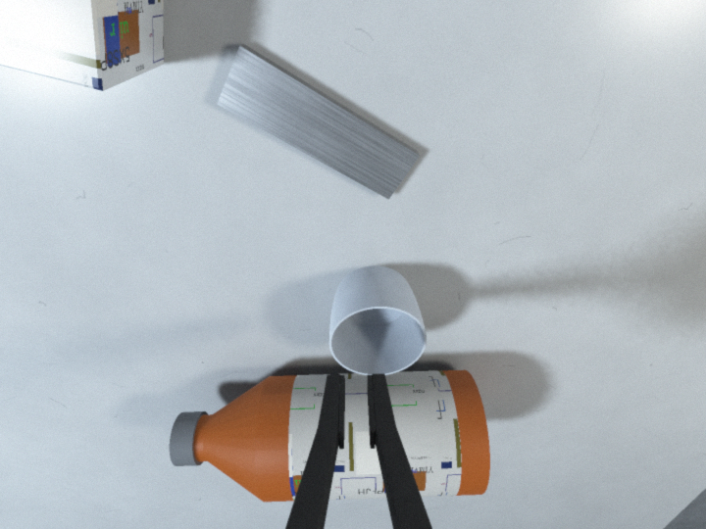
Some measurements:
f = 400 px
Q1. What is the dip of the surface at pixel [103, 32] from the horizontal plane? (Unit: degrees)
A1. Around 90 deg

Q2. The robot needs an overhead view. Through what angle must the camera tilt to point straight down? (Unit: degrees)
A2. Around 35 deg

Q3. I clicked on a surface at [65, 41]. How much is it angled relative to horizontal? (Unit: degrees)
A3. Around 0 deg

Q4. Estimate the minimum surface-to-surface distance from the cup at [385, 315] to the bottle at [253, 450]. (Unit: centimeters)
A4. Around 2 centimetres

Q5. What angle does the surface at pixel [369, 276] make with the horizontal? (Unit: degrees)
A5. Around 83 deg

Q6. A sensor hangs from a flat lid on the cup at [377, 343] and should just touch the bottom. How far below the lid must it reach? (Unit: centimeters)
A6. Around 3 centimetres

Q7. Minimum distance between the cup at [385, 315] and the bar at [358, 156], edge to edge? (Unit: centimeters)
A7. Around 4 centimetres

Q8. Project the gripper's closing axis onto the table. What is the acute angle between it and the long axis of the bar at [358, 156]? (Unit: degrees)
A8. Around 32 deg

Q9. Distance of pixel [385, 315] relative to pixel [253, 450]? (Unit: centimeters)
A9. Around 10 centimetres

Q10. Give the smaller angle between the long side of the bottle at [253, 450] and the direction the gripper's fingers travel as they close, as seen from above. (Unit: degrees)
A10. Around 1 deg

